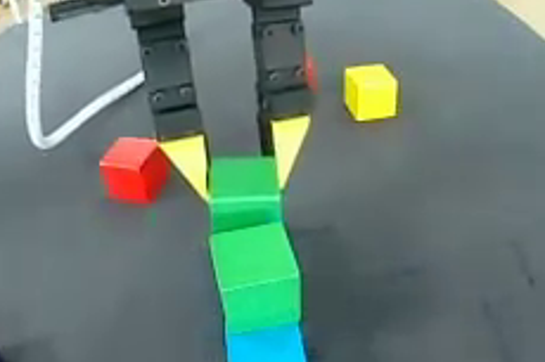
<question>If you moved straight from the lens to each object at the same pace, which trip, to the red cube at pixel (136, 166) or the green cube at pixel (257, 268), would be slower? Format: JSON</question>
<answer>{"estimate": "the red cube"}</answer>
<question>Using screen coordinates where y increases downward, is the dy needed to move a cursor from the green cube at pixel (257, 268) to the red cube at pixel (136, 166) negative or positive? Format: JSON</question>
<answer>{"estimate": "negative"}</answer>
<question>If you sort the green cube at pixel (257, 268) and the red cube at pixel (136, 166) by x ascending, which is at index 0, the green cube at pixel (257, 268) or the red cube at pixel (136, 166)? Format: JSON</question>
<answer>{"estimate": "the red cube"}</answer>
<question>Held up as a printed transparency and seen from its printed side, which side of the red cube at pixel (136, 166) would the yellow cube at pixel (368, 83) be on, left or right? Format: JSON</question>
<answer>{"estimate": "right"}</answer>
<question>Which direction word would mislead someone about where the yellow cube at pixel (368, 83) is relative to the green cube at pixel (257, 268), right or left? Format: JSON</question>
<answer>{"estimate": "left"}</answer>
